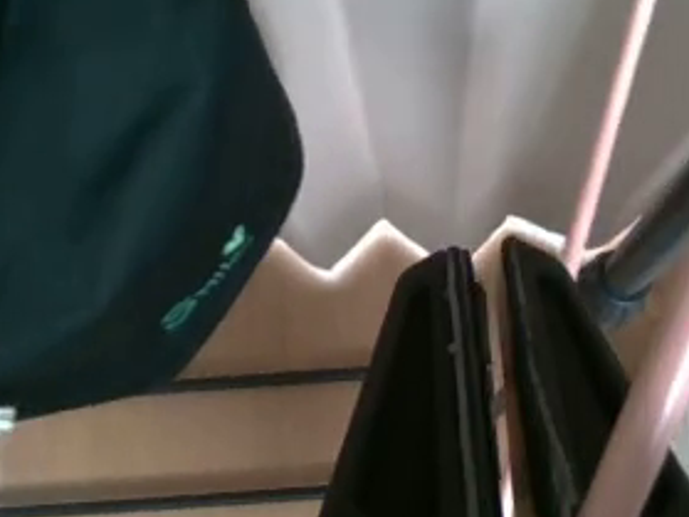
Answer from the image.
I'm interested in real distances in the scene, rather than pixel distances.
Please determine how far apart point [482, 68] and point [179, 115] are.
Straight line: 14.0 inches.
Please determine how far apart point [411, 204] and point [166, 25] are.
Straight line: 28.6 inches.
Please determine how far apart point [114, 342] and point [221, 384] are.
Straight line: 29.4 inches.
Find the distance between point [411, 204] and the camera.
42.8 inches or so.
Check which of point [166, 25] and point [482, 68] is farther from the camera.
I think point [482, 68].
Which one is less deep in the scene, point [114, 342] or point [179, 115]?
That would be point [179, 115].
